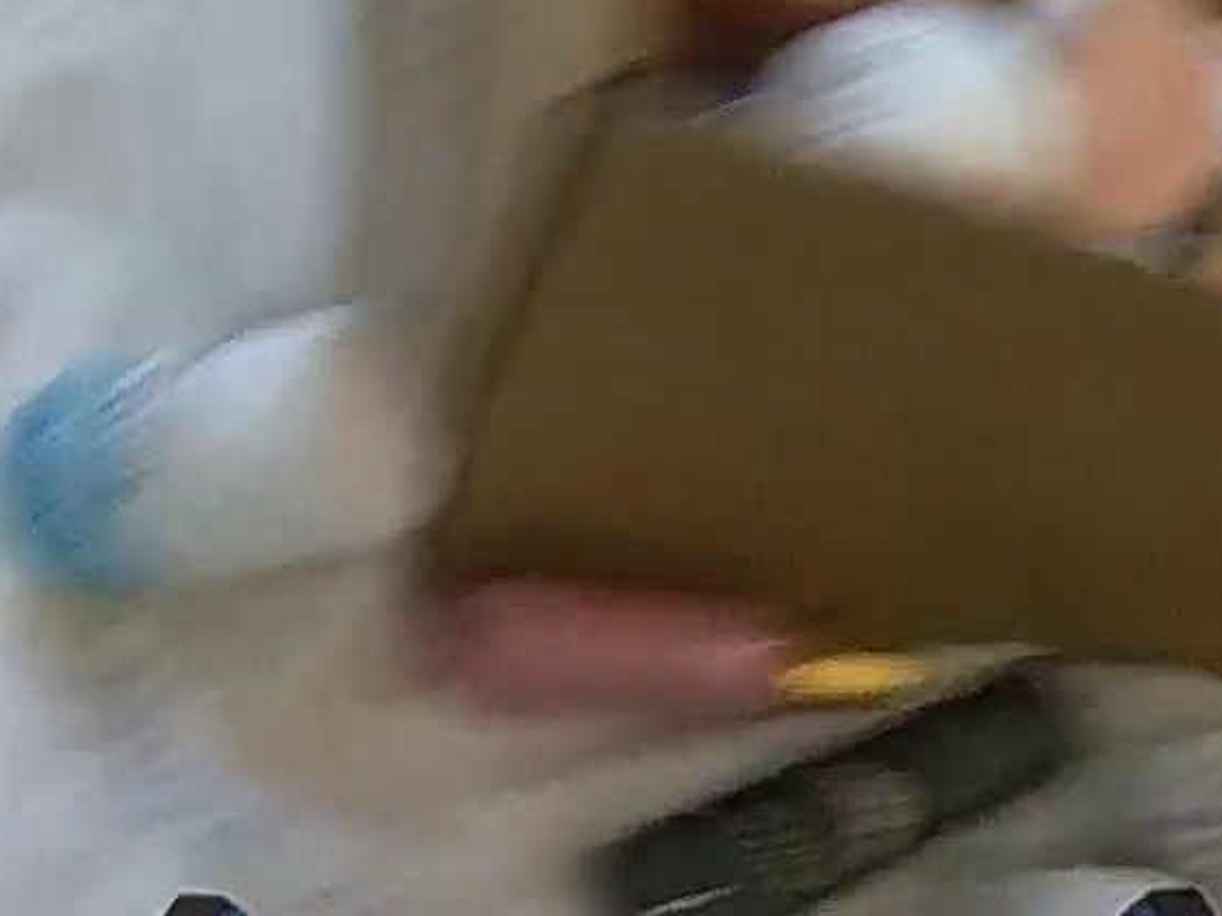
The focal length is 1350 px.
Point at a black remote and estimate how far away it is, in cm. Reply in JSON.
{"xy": [747, 860], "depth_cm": 17.4}
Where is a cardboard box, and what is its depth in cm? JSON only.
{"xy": [832, 400], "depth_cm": 13.7}
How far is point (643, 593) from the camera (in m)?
0.18
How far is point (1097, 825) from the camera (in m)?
0.20
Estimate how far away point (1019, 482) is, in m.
0.15
